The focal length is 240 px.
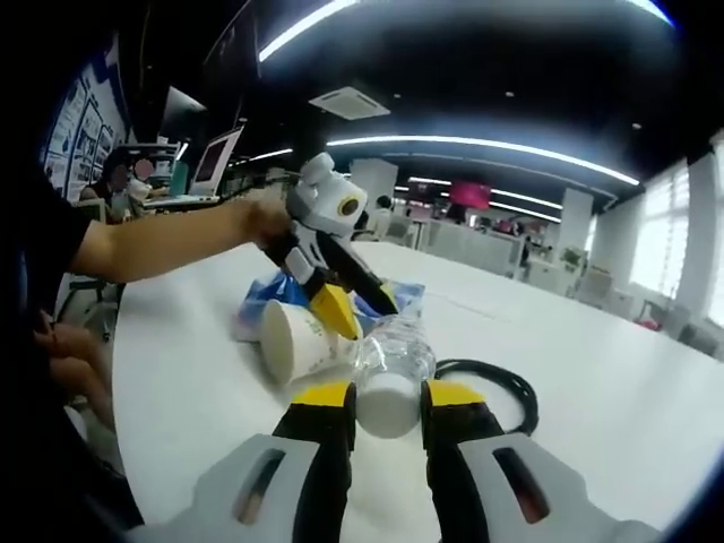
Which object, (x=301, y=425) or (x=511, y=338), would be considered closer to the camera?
(x=301, y=425)

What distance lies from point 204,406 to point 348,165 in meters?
5.50

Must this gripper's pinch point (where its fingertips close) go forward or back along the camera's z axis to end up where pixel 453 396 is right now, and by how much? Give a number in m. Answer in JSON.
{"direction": "back", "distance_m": 0.041}

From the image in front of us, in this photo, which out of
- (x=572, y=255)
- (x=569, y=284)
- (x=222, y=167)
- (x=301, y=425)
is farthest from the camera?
(x=572, y=255)

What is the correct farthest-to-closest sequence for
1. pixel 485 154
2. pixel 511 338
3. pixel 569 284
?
pixel 485 154 → pixel 569 284 → pixel 511 338

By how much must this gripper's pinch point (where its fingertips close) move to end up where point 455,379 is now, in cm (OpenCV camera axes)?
(6.4, 6.0, 11.4)

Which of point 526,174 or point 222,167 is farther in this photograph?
point 526,174

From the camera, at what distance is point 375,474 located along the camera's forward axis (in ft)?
0.39

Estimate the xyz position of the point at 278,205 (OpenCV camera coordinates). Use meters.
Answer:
(-0.121, -0.079, 0.243)

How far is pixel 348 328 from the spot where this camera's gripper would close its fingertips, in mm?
83

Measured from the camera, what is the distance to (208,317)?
0.25 m

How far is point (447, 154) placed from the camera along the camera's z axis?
15.122 feet

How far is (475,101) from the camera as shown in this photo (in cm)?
237.4

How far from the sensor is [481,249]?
4.094 feet

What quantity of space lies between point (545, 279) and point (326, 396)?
322.5cm

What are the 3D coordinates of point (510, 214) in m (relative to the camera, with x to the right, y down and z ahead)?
(2.761, -1.357, 4.753)

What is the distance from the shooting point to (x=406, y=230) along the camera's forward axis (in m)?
3.56

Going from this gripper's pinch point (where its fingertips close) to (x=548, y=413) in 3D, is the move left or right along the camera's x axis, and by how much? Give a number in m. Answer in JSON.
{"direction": "right", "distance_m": 0.164}

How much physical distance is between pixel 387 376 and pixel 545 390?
0.25m

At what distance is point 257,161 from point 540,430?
5.85 metres

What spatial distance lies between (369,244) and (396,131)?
12.630ft

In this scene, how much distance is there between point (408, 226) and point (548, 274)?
6.944 ft

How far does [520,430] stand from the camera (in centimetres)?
15.3

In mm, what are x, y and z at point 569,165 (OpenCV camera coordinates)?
(3487, -2092, 3248)

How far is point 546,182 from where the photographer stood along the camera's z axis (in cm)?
435.2

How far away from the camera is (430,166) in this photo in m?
4.90

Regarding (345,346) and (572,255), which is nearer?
(345,346)
